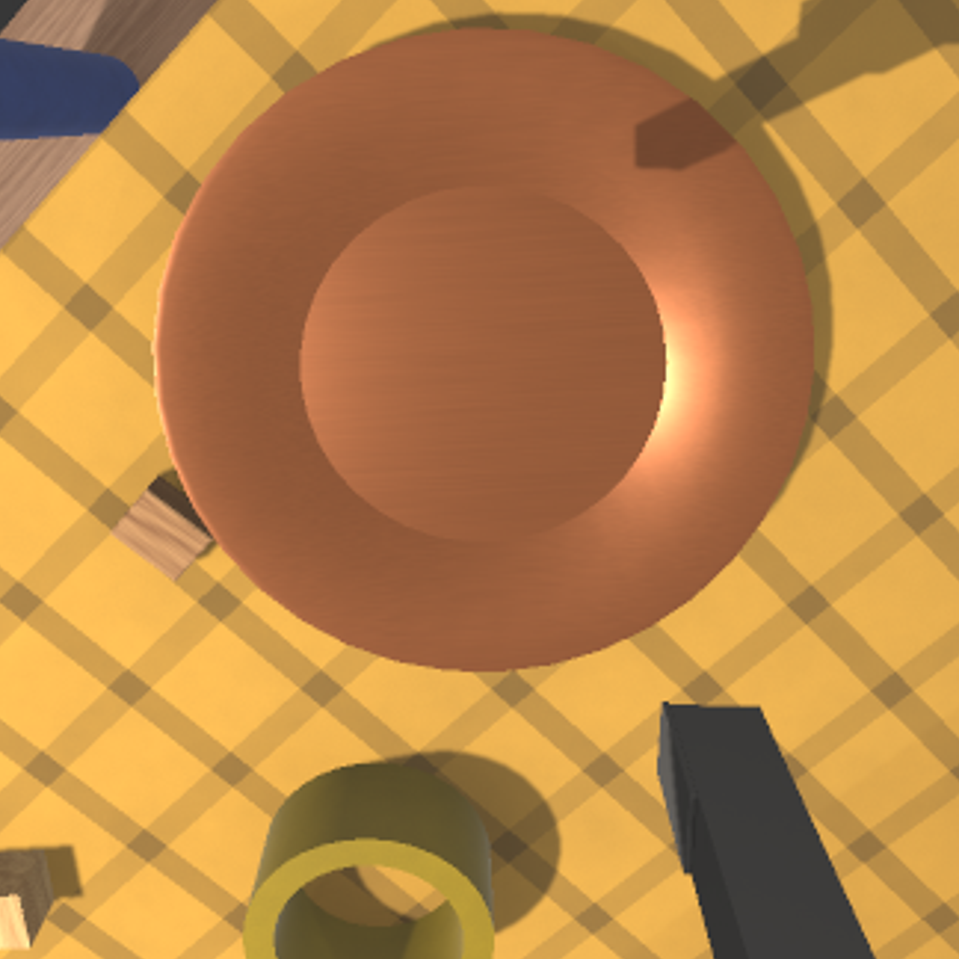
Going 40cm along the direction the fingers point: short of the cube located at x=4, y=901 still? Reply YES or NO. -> NO
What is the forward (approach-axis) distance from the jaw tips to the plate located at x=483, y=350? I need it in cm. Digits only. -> 23.9
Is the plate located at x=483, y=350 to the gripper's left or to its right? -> right
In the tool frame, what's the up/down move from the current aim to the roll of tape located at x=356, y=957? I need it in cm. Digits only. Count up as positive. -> -26.8
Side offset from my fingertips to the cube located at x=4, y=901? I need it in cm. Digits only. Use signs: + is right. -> -17.0
